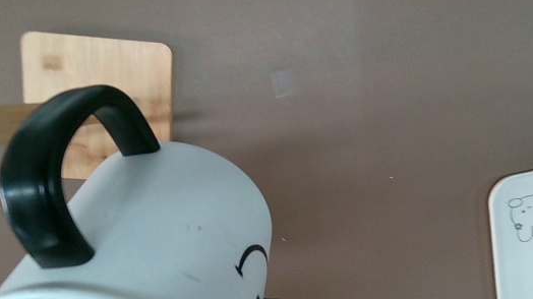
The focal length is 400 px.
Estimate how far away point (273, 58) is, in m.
0.445
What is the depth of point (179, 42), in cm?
43.5
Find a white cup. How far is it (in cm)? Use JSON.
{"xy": [175, 222], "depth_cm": 12.1}
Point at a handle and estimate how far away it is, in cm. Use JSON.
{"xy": [42, 222], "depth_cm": 9.2}
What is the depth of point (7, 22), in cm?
42.1
